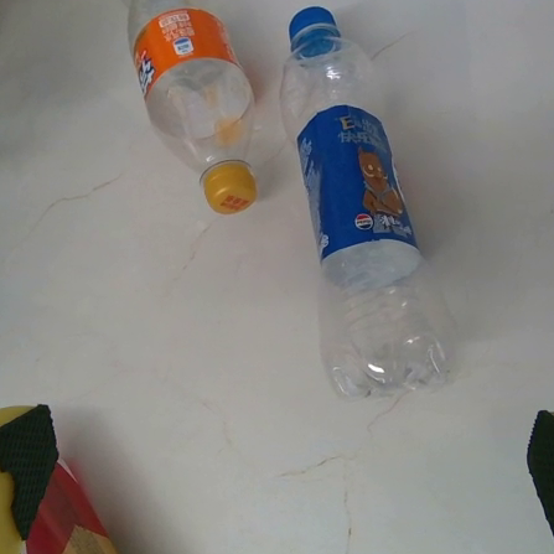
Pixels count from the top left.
**camera fixed. does the blue-labelled bottle at (x=384, y=317) move left or right to get centred horizontally?**
Left.

**If the orange-label bottle at (x=184, y=35) were slid to the blue-labelled bottle at (x=384, y=317), which way would it move in the image, down or up?**
Down.

**With a forward move of 16 cm, do the fingertips end up beyond where they'd be level with the blue-labelled bottle at (x=384, y=317)? True or false?**
True.

**From the camera's view, to reach the orange-label bottle at (x=184, y=35), which way must the blue-labelled bottle at (x=384, y=317) travel horizontally?**
Left.

**Camera-relative depth: does the orange-label bottle at (x=184, y=35) move closer or farther to get to the blue-labelled bottle at (x=384, y=317)?**
Closer.

